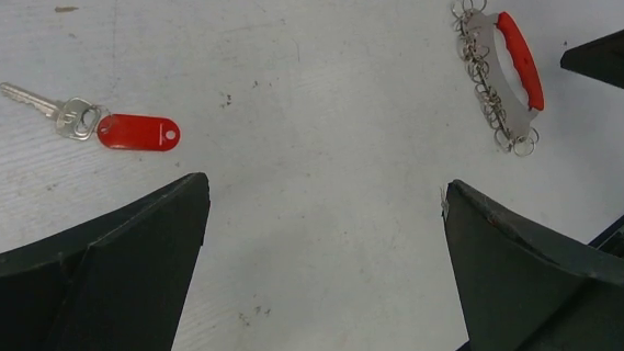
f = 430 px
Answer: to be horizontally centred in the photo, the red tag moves right.
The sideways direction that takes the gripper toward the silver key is left.
